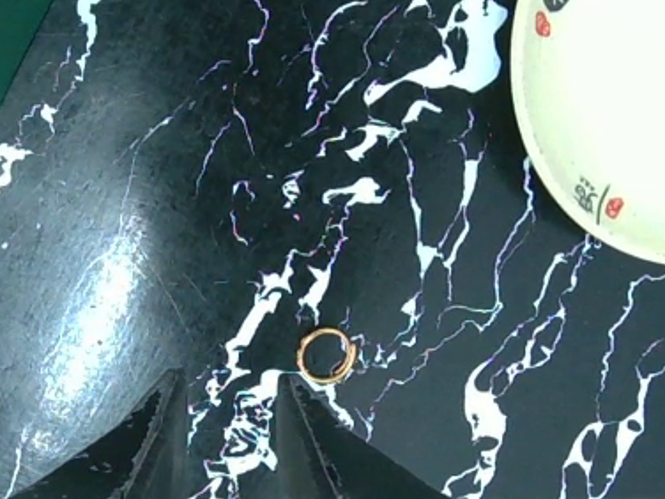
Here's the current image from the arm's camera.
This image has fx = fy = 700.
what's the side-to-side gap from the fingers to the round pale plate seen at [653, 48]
The off-center distance of the round pale plate seen at [653, 48] from the gripper centerline is 15 centimetres to the right.
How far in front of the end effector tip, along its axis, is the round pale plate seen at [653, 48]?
Measured along the approach axis, the fingertips are short of the round pale plate seen at [653, 48] by 14 centimetres.
